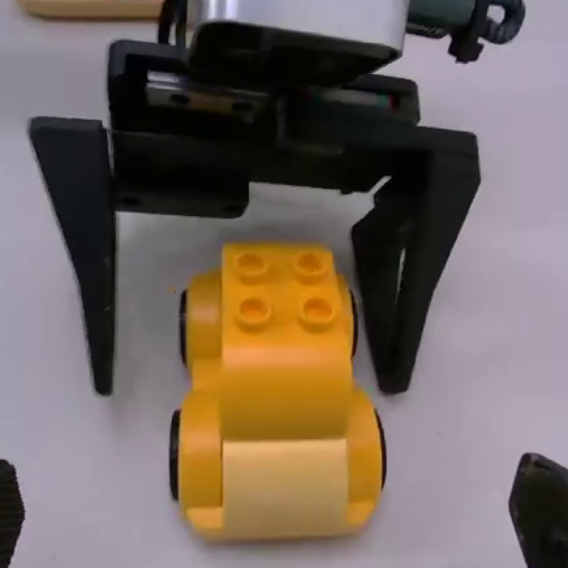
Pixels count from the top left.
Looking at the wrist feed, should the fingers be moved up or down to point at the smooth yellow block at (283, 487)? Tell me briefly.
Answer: Down, in the image.
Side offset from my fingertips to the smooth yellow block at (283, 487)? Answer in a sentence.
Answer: I'd say 5 mm right.
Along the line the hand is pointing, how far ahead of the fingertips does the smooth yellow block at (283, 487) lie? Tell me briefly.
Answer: Close to 23 mm.
